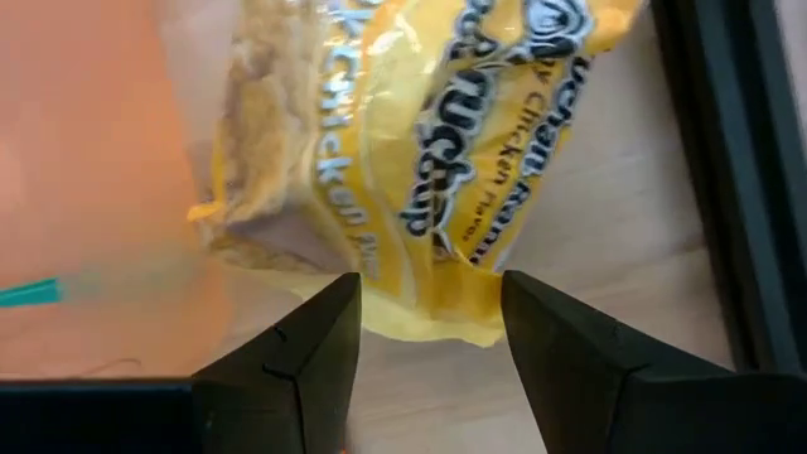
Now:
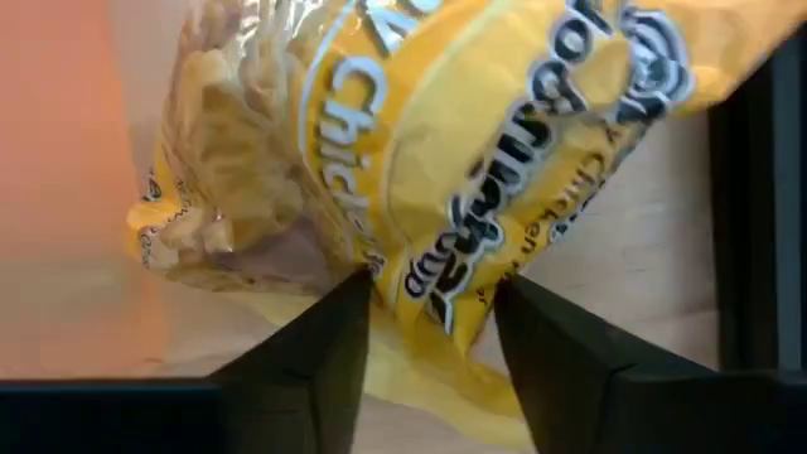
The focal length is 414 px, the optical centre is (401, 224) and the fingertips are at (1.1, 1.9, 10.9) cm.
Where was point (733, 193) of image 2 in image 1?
[697, 134]
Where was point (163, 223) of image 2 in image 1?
[210, 214]
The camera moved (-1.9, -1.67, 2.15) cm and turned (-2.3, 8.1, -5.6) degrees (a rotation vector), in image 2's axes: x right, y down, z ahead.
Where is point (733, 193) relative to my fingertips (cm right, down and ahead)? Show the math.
Match in image 1: (697, 134)
Lens distortion: small
With the camera's turn undone = (697, 134) rotated by (2.3, -8.1, 5.6) degrees = (625, 149)
Shift in x = 625 - 733 = -108 px
Pixels from centre = 625 - 401 = 224 px
Depth = (focal length * move right - pixels from centre * move ahead) / shift = (414 * (-1.9) - 224 * 2.15) / (-108) = (-786.6 - 481.6) / (-108) = -1268.2 / (-108) = 11.7 cm
Right of the camera = (x - centre x) * depth / focal length = (733 - 401) * 11.7 / 414 = 9.4 cm
Down from the camera = (y - centre y) * depth / focal length = (193 - 224) * 11.7 / 414 = -0.9 cm
From the fingertips = (right, down, depth) - fingertips = (9.4, -0.9, 11.7) - (1.1, 1.9, 10.9) = (8.3, -2.8, 0.8) cm
Would the fingertips close on that exact spot? no
